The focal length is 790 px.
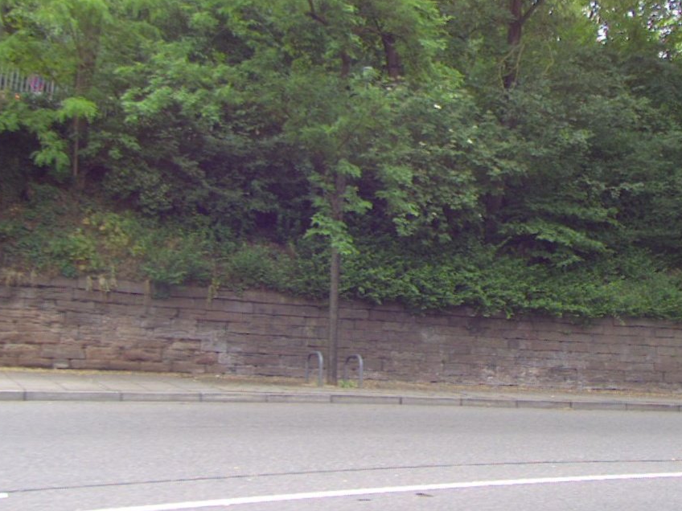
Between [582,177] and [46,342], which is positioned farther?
[582,177]

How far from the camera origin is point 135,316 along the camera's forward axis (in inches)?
540

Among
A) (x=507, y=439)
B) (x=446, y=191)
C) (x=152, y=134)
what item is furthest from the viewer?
(x=446, y=191)

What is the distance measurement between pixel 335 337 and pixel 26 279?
569 cm

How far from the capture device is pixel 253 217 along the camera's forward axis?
16165 millimetres

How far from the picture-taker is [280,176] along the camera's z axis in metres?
16.0

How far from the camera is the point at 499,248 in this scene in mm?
17295

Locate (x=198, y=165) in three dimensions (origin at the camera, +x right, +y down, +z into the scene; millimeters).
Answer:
(-2539, -1518, 14076)

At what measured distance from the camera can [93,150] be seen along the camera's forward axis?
14.3 metres

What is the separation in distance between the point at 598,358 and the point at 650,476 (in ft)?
33.6

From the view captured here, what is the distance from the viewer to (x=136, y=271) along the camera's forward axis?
13783mm

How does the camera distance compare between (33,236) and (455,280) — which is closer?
(33,236)

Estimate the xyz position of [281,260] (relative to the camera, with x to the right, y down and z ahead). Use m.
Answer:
(-1.12, 0.11, 14.97)

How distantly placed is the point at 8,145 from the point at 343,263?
21.0 ft

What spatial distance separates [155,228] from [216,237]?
119 cm

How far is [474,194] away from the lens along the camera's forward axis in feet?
62.6

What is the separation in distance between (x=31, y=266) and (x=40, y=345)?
1273 millimetres

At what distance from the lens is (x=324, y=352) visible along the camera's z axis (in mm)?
15113

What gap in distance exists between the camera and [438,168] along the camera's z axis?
15.8 meters

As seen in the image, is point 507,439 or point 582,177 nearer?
point 507,439

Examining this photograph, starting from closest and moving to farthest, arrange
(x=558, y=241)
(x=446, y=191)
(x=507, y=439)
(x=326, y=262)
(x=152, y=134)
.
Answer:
1. (x=507, y=439)
2. (x=326, y=262)
3. (x=152, y=134)
4. (x=446, y=191)
5. (x=558, y=241)

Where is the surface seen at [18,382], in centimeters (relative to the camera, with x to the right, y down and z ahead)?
(-385, 146, 926)

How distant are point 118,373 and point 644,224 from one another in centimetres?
1239
